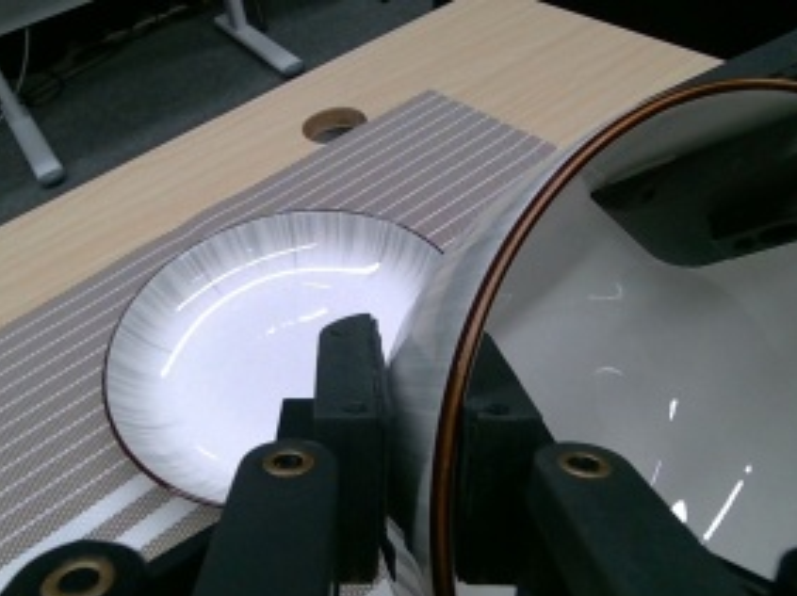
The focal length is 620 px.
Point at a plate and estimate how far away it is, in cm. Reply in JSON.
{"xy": [230, 314], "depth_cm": 34.1}
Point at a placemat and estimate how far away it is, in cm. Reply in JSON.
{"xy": [1, 478], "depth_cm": 30.3}
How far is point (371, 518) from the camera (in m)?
0.075
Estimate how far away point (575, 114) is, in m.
0.435
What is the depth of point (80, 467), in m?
0.301
